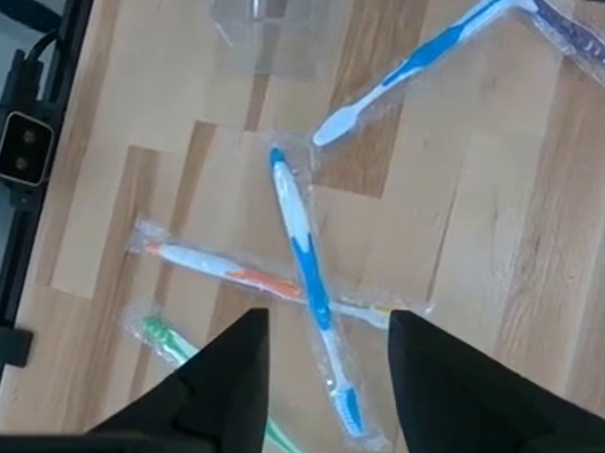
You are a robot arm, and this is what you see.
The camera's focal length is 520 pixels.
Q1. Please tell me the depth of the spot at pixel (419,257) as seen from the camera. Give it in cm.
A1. Approximately 33.0 cm.

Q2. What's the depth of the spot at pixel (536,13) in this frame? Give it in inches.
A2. That's 13.0 in.

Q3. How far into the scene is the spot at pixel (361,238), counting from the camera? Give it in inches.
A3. The camera is 13.2 in from the spot at pixel (361,238).

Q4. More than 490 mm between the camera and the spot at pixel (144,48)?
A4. nope

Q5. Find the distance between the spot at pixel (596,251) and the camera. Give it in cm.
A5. 31.7 cm, roughly.

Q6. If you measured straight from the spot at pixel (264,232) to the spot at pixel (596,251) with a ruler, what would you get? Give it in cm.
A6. About 20.2 cm apart.

